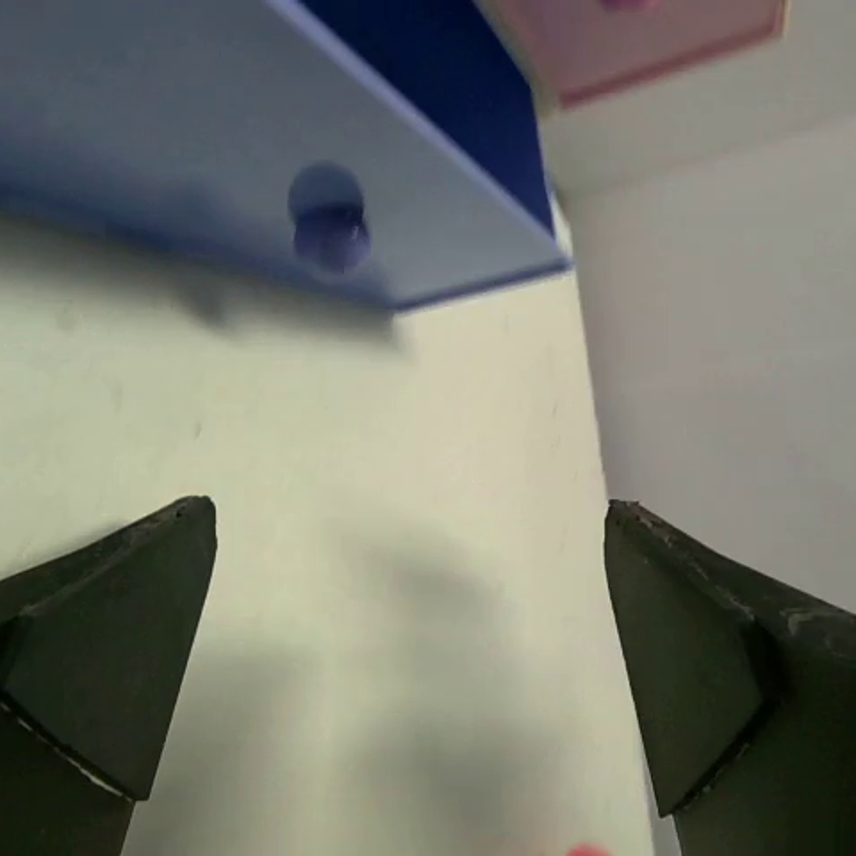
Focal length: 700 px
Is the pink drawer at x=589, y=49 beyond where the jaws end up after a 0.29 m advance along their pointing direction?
No.
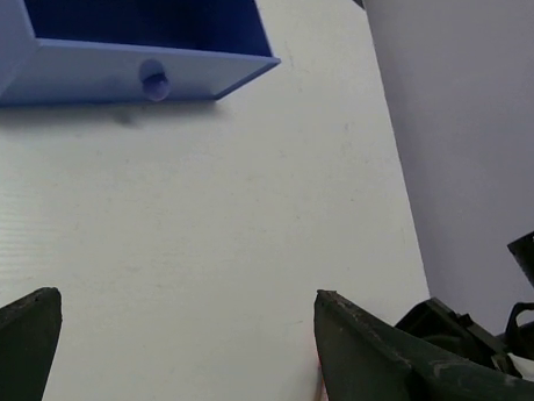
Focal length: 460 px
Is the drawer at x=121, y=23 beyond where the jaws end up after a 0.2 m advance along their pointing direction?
Yes.
